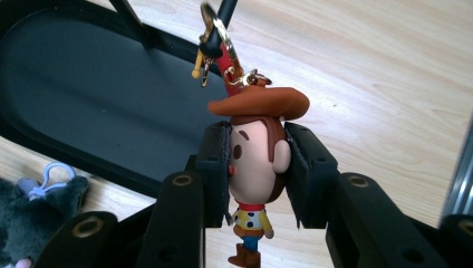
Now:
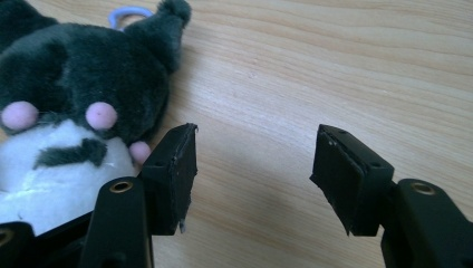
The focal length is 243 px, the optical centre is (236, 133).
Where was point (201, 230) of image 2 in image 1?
out of view
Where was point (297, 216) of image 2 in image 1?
out of view
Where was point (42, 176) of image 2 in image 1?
out of view
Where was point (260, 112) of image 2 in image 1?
out of view
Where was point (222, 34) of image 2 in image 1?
[214, 238]
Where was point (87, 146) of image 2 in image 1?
out of view
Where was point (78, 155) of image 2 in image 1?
out of view
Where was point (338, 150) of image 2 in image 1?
on the gripper
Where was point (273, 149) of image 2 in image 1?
out of view
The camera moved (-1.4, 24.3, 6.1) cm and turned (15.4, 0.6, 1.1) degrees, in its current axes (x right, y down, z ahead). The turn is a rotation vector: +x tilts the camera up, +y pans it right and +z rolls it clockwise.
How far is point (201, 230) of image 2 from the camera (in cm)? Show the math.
Match in image 1: out of view, so can't triangulate
Depth by eye ≈ 12.0 cm
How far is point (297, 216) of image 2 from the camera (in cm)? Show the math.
Match in image 1: out of view, so can't triangulate
Depth by eye ≈ 12.5 cm
